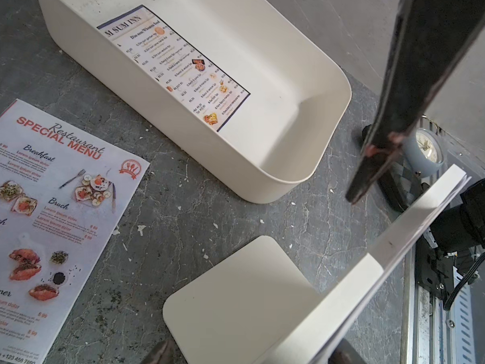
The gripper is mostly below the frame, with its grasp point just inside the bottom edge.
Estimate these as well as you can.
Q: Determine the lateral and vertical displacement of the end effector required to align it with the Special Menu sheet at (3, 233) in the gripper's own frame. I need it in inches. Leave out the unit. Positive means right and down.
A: [-8.3, 1.4]
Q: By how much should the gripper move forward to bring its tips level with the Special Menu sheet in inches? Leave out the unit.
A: 5.2
